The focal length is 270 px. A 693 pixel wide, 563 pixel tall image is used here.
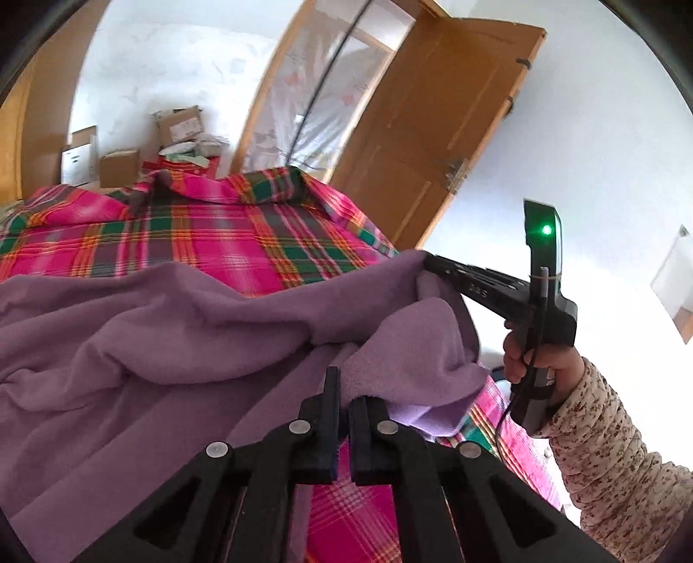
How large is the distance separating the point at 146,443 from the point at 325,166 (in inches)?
80.94

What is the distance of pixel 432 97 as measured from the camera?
1.05 meters

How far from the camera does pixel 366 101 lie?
59.69 inches

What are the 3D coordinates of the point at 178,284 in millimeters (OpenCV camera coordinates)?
(-152, -18, 210)

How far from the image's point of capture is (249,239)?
1.192 feet

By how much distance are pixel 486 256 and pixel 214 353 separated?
1.40 metres

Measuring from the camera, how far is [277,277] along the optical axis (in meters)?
0.33

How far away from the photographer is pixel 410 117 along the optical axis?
3.936 feet

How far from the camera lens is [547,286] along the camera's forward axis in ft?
0.54

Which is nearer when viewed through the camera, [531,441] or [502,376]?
[531,441]

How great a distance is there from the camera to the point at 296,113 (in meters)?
1.38

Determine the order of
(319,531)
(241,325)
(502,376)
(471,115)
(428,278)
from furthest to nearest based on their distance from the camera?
(502,376), (471,115), (428,278), (241,325), (319,531)

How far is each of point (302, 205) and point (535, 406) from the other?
52.5 cm

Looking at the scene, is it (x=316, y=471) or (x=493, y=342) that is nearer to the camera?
(x=316, y=471)

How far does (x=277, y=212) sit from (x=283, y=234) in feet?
0.25

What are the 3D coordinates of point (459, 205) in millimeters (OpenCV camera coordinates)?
(644, -551, 1306)

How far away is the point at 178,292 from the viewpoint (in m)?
0.21

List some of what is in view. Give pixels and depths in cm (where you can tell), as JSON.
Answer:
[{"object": "green light", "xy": [547, 230], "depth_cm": 15.8}, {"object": "purple fleece garment", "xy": [182, 347], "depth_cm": 17.3}, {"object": "floral-patterned sleeve", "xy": [615, 451]}]
